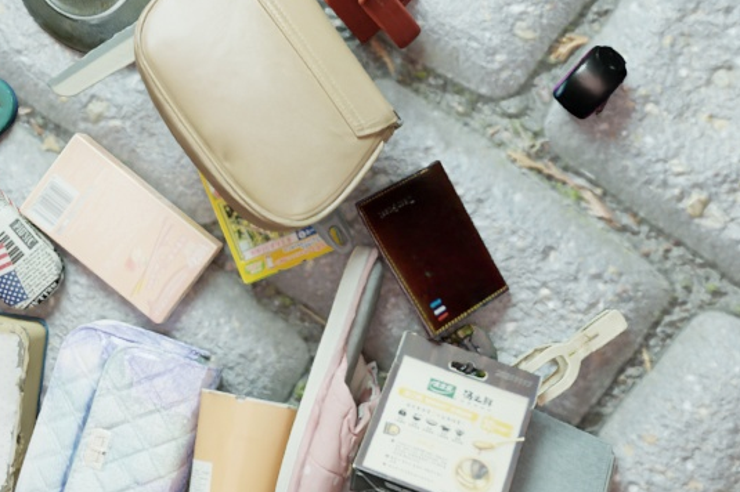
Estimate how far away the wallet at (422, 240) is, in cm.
101.0
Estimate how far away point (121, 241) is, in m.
1.060
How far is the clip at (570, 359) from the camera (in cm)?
99.6
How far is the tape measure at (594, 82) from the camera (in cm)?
99.4
